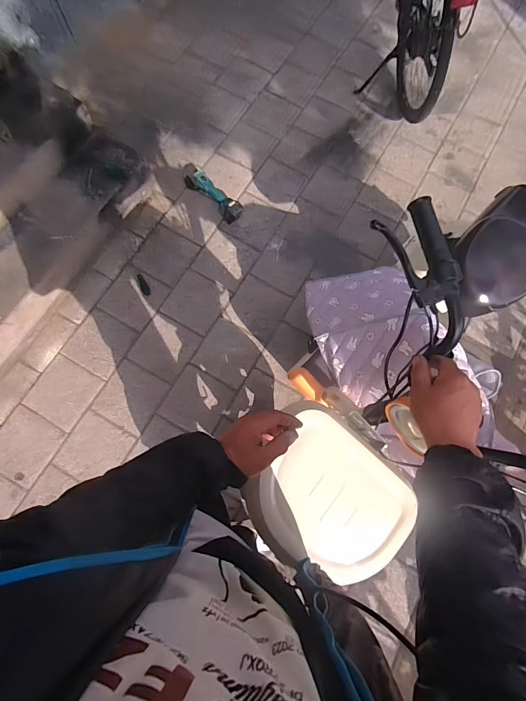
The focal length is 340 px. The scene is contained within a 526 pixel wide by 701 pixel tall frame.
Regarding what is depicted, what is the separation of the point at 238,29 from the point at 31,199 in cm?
156.4

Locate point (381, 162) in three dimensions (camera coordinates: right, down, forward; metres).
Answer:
(0.625, -0.991, 1.799)

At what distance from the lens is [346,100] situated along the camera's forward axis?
6.157 ft

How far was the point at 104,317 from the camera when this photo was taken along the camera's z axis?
59.90 inches

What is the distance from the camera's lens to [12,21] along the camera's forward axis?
57.73 inches

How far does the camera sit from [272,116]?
1820mm

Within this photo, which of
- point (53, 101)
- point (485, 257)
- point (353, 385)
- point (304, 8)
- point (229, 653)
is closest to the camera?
point (229, 653)

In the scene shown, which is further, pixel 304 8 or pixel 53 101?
pixel 304 8

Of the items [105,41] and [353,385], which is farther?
[105,41]

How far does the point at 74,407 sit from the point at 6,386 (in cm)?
31.7

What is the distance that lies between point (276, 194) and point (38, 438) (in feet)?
5.04

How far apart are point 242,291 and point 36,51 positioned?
4.896 feet

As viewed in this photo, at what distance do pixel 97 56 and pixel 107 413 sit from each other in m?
1.82

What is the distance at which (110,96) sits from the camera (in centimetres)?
181.1

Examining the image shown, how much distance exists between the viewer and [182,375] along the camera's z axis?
1.48 meters

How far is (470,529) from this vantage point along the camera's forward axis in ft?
1.15

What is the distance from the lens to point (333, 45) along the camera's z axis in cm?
196.5

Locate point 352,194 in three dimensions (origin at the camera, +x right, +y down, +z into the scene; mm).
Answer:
(462, -805, 1755)

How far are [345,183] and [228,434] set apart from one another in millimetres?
1673

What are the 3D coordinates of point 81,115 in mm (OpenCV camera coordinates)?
(-763, -986, 1428)

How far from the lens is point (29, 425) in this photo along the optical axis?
53.90 inches

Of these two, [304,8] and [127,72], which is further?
[304,8]

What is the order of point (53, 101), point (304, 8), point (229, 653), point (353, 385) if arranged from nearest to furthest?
point (229, 653)
point (353, 385)
point (53, 101)
point (304, 8)
